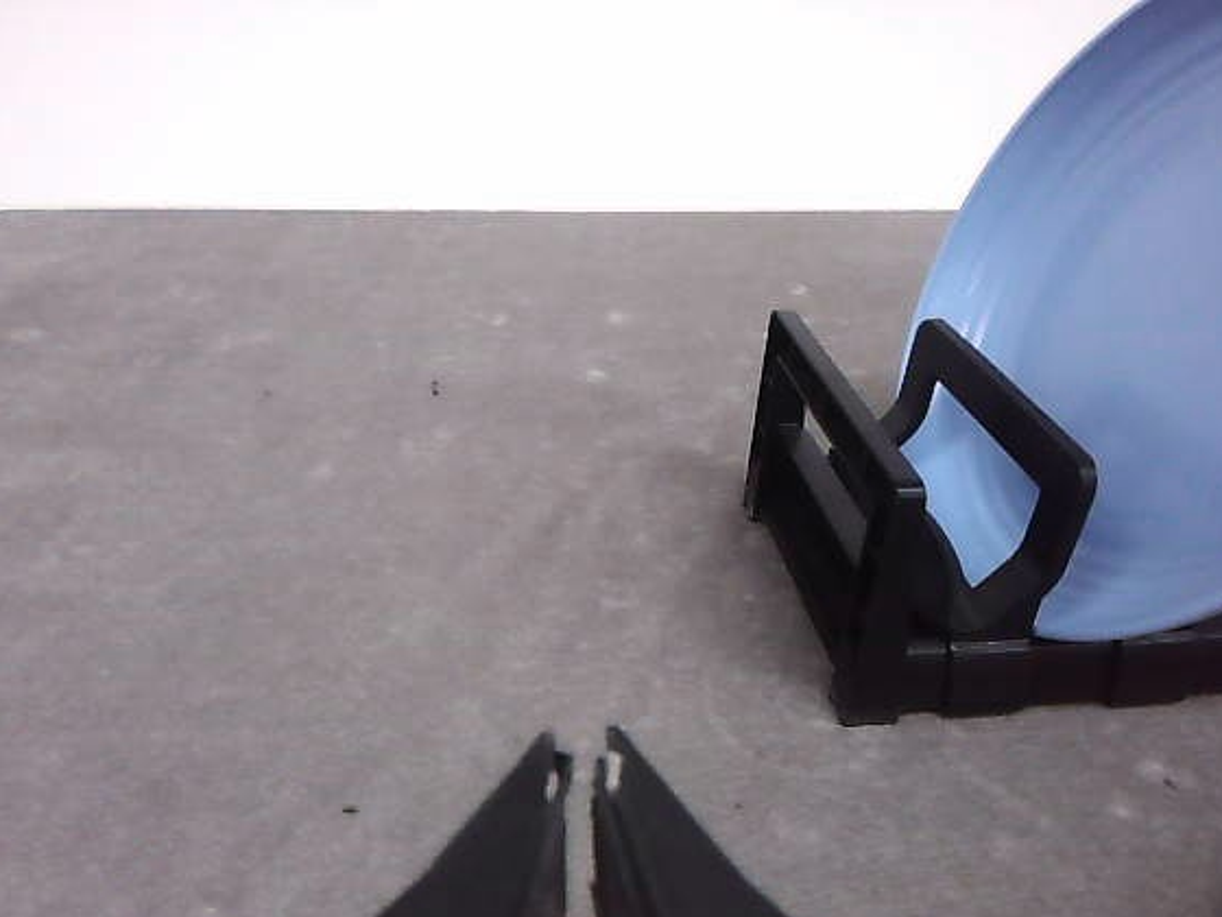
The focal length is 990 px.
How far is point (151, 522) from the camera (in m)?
0.366
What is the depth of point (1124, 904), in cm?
23.8
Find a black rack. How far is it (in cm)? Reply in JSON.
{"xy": [924, 642], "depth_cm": 28.4}
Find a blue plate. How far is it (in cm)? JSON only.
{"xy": [1092, 267], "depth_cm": 33.5}
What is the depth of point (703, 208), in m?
0.703
